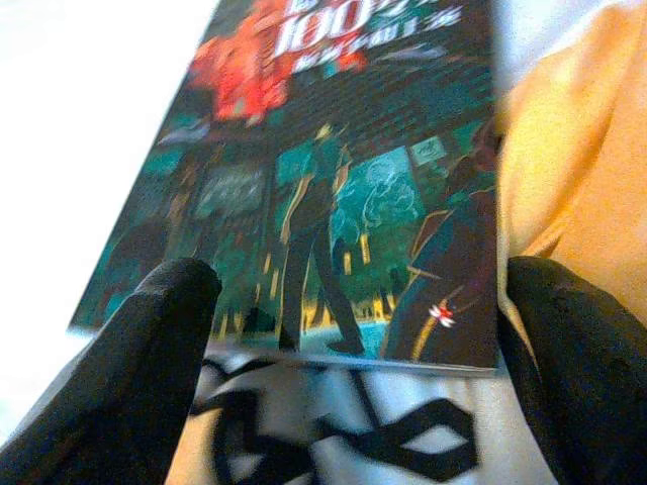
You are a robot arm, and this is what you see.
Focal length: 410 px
farther from camera (point (417, 450) vs point (451, 66))	point (451, 66)
range to point (40, 363)	6 inches
point (526, 462) distance from viewpoint	3 inches
lens-to-point (256, 384) distance	4 inches
